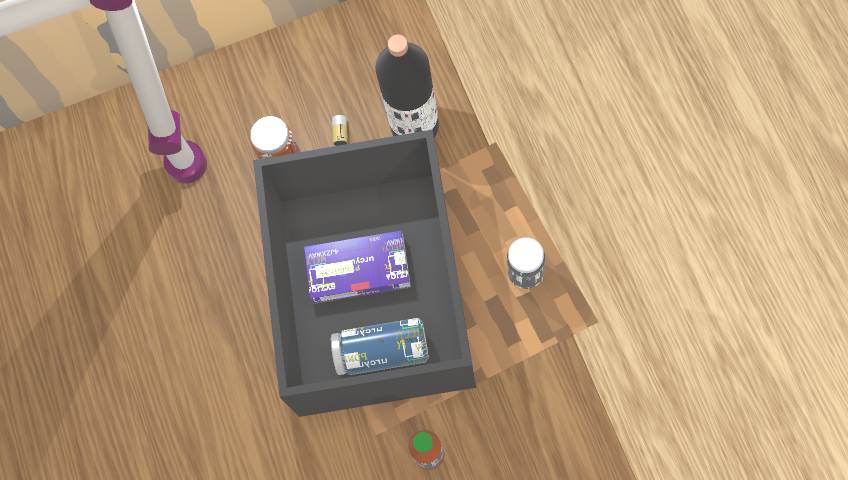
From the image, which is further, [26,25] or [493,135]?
[493,135]

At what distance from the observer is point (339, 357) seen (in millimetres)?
1970

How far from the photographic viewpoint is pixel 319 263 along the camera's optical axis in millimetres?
2060

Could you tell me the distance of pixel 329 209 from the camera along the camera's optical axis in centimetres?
212.8

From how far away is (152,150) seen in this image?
2.03m

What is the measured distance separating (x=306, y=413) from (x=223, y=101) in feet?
2.00

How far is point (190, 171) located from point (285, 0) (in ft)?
1.17

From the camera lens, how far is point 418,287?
2.07m

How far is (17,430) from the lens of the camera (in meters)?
2.05

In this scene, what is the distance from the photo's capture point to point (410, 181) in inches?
83.97

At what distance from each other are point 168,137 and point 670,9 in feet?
5.48

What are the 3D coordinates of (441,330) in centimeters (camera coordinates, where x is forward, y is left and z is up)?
(204.2, -3.0, -15.3)

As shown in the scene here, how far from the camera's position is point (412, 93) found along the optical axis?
195.2cm

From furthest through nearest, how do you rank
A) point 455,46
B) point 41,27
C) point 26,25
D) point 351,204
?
point 455,46 > point 351,204 > point 41,27 > point 26,25

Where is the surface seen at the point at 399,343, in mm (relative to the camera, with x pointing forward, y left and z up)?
(1964, 40, -169)

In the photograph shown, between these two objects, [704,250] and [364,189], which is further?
[704,250]

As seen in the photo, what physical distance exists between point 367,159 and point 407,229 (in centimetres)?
15.7

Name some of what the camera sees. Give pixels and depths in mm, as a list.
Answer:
- battery (339, 130): 2150 mm
- jar (526, 263): 1963 mm
